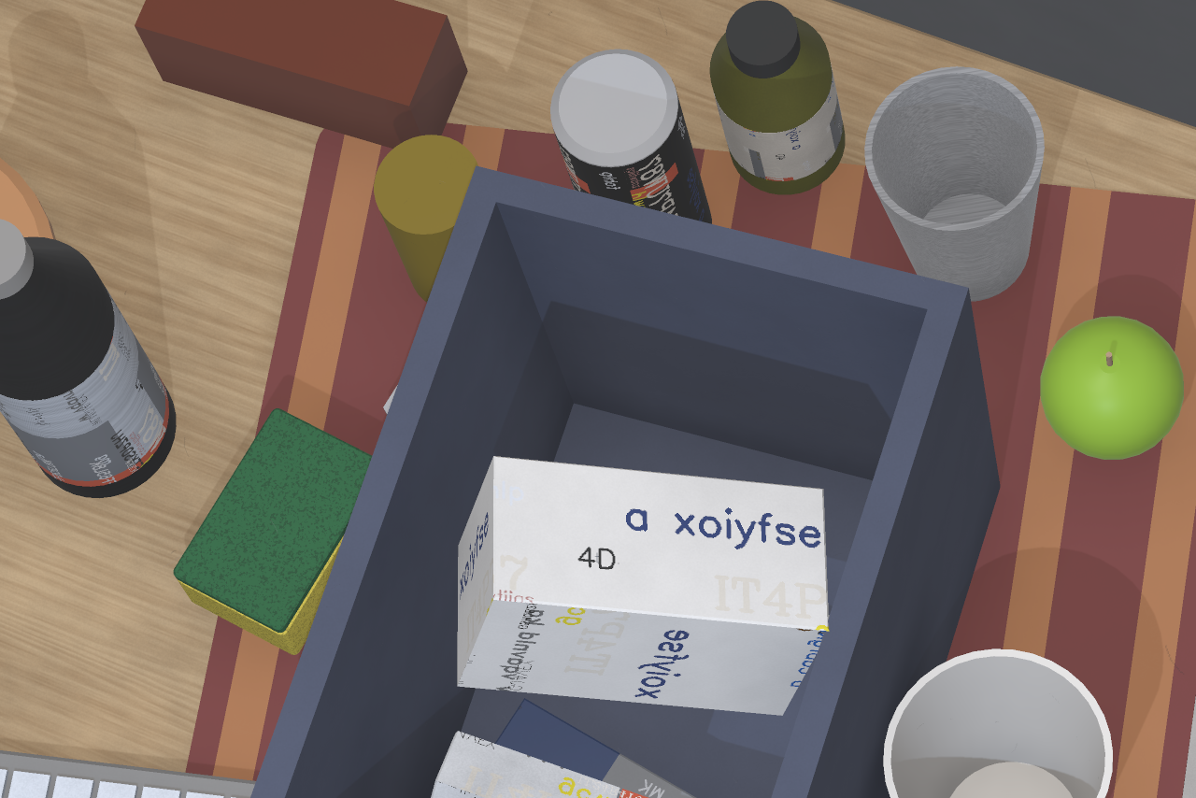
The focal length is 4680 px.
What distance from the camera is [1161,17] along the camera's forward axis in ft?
8.709

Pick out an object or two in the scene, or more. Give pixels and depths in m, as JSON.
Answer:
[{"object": "box", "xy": [641, 586], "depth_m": 1.725}, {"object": "cup", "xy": [959, 175], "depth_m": 2.011}]

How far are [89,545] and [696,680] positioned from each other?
36.9 cm

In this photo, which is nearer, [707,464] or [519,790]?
[519,790]

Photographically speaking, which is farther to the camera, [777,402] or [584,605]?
[777,402]

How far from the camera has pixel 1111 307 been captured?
78.80 inches

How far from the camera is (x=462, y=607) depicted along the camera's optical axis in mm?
1774

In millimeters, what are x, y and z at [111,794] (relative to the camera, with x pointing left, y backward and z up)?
(204, -1964, -166)

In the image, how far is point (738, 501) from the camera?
5.751 ft

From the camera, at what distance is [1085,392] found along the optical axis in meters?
1.933

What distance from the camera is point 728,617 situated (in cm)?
172.6

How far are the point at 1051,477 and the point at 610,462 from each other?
0.188 metres

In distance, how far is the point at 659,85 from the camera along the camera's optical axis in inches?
75.58

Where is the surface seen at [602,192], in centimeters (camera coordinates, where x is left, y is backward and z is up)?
(-0.2, -194.2, 8.6)

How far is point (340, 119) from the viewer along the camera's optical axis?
2064 millimetres

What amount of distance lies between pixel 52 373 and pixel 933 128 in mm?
384

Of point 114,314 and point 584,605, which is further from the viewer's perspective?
point 114,314

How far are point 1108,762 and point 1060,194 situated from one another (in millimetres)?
306
